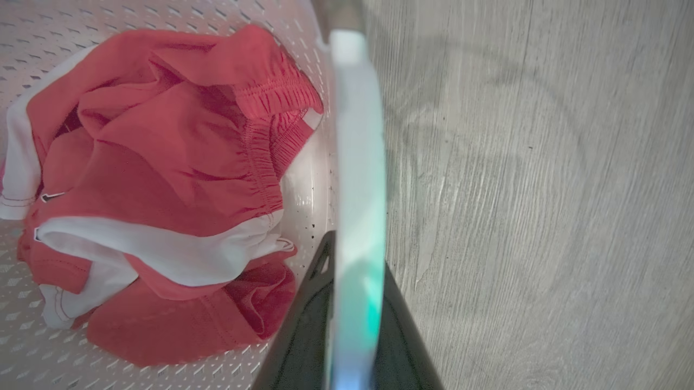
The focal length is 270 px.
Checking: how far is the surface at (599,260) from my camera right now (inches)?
9
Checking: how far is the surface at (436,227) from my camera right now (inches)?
10
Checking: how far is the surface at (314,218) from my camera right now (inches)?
8
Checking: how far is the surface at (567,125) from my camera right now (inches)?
8
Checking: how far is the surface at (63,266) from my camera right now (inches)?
7
